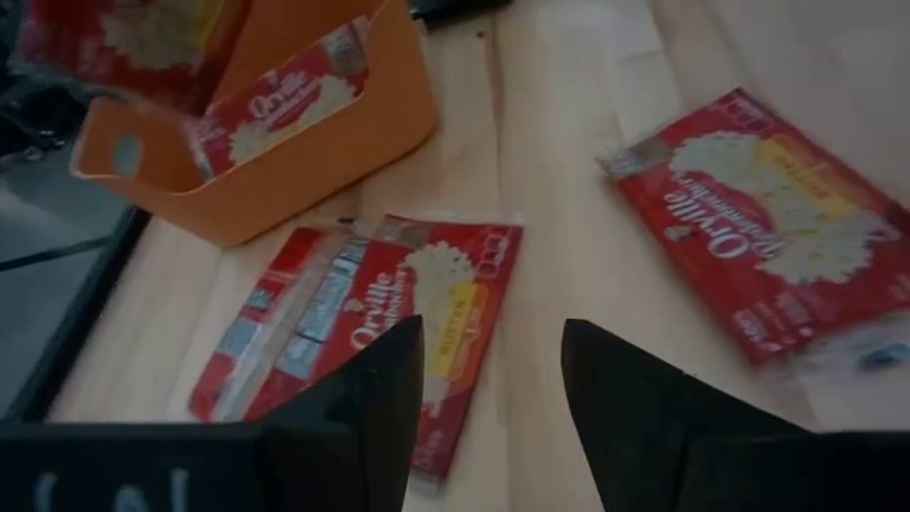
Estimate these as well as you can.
How far from the tips of my gripper is the popcorn bag at <778, 232>?
(a) 10.0 cm
(b) 20.0 cm
(c) 80.2 cm
(d) 40.0 cm
(b) 20.0 cm
